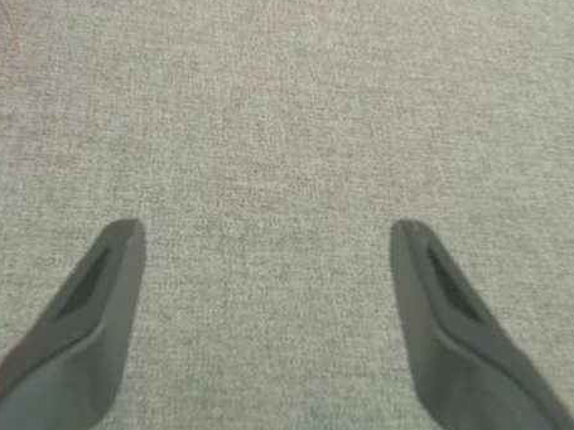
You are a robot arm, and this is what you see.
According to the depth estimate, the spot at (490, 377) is 7.5 centimeters from the camera.
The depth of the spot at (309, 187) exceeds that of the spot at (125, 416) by 4.6 centimeters.
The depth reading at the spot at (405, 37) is 23.4 centimeters.
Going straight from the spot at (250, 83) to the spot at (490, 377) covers 14.3 centimeters.
